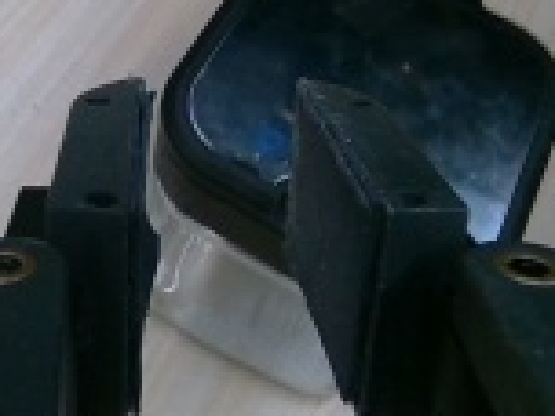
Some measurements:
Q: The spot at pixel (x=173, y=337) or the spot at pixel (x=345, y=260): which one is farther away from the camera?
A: The spot at pixel (x=173, y=337)
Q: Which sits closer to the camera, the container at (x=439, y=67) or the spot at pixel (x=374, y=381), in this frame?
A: The spot at pixel (x=374, y=381)
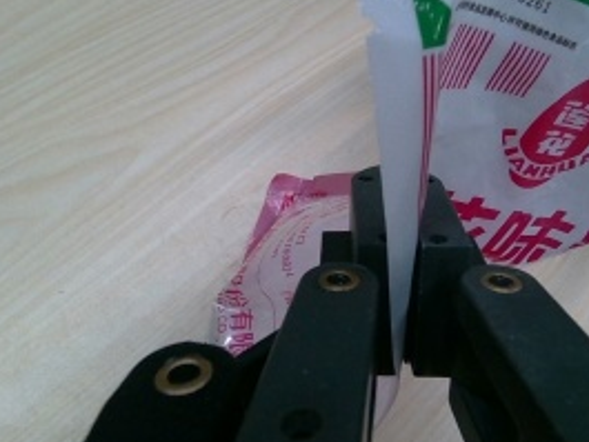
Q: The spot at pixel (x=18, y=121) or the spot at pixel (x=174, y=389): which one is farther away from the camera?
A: The spot at pixel (x=18, y=121)
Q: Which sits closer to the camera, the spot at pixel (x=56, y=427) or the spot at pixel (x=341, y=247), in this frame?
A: The spot at pixel (x=341, y=247)
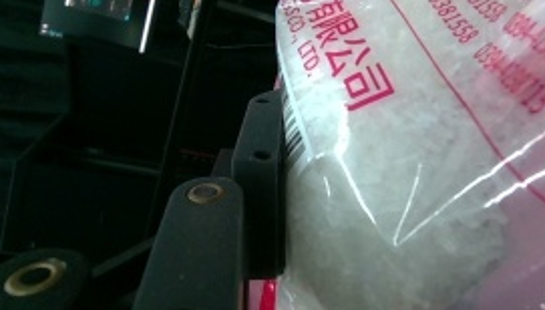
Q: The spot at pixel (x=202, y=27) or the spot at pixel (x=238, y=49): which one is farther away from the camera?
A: The spot at pixel (x=238, y=49)
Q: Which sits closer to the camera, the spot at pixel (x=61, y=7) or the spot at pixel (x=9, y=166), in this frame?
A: The spot at pixel (x=61, y=7)
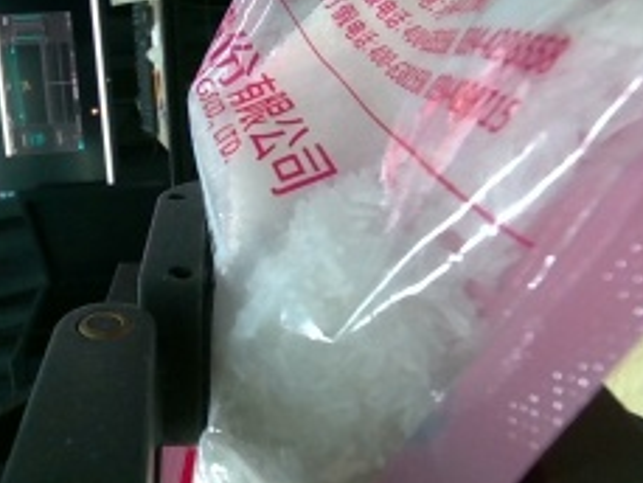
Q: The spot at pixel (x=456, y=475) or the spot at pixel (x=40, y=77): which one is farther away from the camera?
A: The spot at pixel (x=40, y=77)
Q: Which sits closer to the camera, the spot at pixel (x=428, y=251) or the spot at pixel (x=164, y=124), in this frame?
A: The spot at pixel (x=428, y=251)
